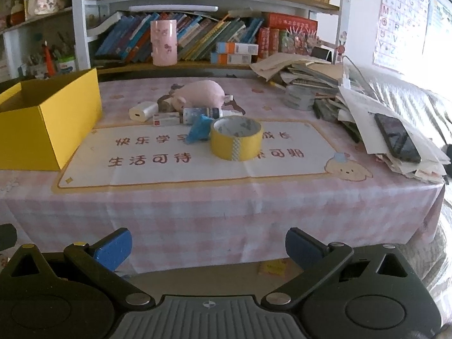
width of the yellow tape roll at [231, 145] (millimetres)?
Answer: 84 millimetres
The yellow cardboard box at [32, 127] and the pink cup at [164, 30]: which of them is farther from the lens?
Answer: The pink cup
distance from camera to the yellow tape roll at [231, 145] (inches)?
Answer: 14.3 inches
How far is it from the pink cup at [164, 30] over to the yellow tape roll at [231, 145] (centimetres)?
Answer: 55.7 centimetres
